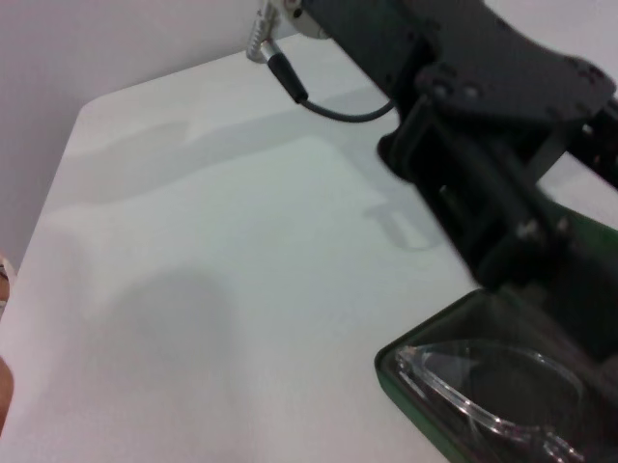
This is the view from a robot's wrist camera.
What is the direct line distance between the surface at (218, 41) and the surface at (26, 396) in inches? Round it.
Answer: Roughly 18 inches
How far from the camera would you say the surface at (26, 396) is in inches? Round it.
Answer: Roughly 12 inches
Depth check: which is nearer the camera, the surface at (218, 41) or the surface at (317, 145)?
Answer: The surface at (317, 145)
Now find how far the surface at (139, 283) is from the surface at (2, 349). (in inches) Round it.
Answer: Roughly 3 inches
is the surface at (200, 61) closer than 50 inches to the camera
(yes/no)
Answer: Yes
